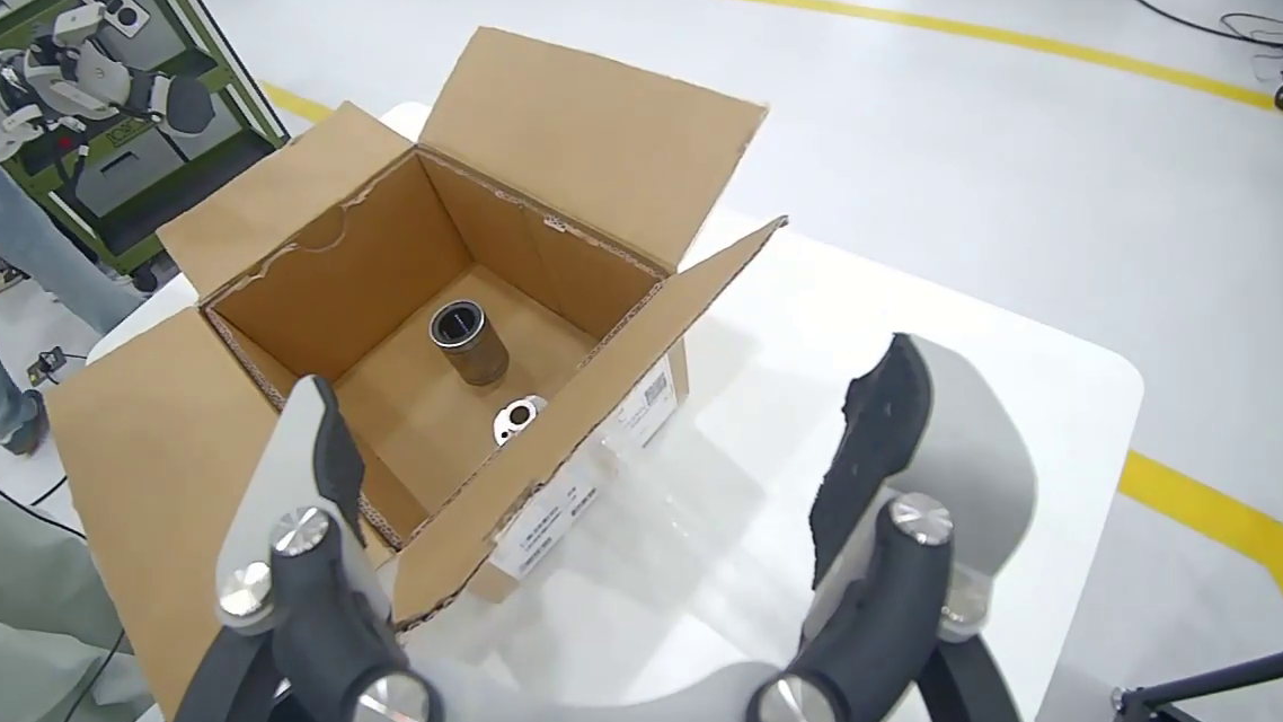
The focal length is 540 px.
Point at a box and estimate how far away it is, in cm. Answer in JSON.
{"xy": [587, 122], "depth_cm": 39.8}
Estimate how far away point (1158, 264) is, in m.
1.172
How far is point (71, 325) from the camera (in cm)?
168.0
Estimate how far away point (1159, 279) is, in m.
1.150
